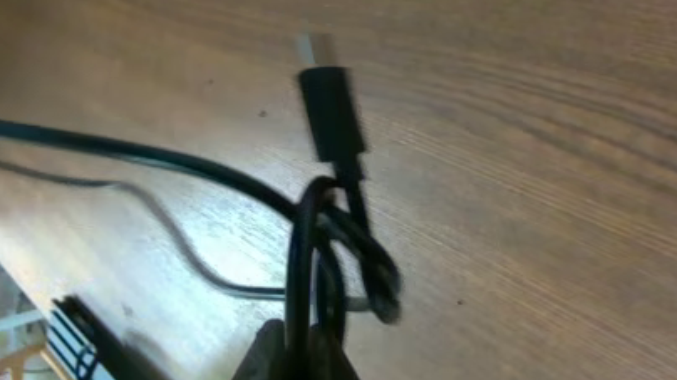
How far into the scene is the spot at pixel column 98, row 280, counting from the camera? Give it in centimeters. approx. 54.8 cm
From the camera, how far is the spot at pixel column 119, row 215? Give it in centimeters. approx. 51.1 cm
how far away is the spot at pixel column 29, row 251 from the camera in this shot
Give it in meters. approx. 0.646 m
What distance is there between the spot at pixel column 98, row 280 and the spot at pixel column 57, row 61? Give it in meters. approx. 0.237 m
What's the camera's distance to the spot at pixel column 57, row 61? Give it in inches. approx. 21.9 in
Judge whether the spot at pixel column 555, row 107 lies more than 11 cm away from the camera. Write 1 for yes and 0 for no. 1
